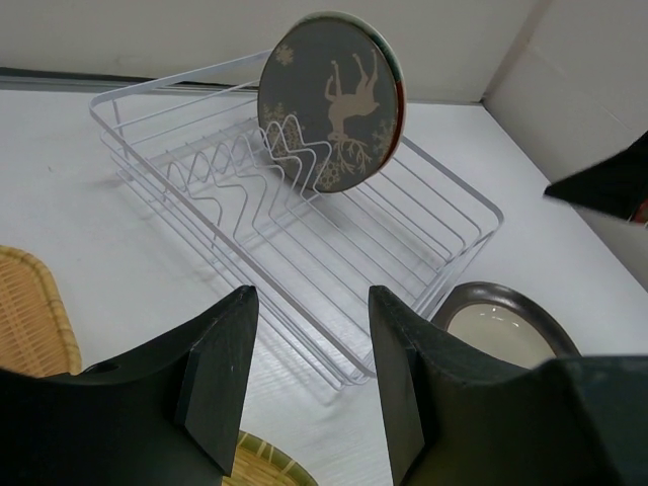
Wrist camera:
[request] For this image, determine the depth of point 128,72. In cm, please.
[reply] It's roughly 60.5 centimetres from the lens.
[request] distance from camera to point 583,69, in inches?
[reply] About 30.8 inches from the camera.
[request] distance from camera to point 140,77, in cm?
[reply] About 61.9 centimetres from the camera.
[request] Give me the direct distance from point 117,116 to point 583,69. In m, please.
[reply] 0.857 metres or so.
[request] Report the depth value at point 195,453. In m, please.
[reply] 0.082 metres, roughly.
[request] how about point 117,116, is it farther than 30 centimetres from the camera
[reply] Yes.
